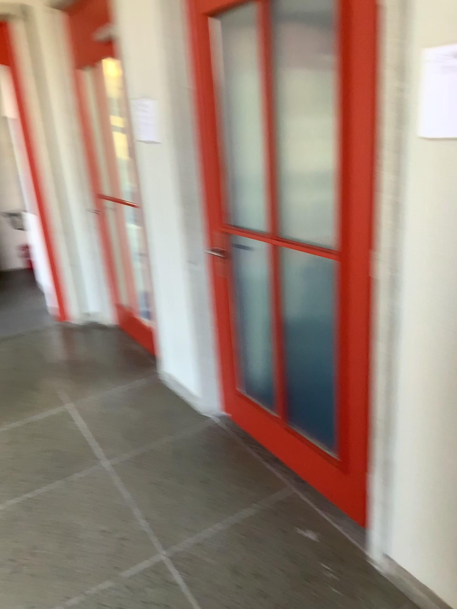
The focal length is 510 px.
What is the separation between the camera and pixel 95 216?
3740 mm

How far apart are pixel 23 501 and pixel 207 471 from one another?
831 millimetres

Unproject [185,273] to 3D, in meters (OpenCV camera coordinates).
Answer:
(-0.21, -0.12, 2.59)

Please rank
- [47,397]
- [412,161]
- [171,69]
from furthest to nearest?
[47,397]
[171,69]
[412,161]

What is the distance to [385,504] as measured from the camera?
1722 millimetres

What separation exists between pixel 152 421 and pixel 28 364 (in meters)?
1.27

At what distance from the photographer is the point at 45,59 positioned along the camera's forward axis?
143 inches

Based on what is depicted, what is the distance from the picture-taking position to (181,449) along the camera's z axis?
2562mm

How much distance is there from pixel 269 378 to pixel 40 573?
3.93ft

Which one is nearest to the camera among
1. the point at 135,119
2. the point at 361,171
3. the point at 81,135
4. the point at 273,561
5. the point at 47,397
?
the point at 361,171

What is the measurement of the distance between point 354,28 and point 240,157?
2.63 feet

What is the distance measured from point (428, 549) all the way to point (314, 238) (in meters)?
1.11

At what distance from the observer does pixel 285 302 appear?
2088 mm

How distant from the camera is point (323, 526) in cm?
204

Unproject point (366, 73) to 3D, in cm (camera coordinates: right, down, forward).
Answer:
(36, -59, 132)

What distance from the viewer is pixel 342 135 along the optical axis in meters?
1.56

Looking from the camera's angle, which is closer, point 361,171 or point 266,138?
point 361,171

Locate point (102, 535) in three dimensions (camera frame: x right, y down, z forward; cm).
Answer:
(-51, 97, 206)

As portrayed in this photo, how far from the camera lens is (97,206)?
11.9 feet

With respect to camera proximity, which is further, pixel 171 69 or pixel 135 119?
pixel 135 119

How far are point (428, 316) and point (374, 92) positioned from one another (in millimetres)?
619

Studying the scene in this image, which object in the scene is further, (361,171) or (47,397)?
(47,397)

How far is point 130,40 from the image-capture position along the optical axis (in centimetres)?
243
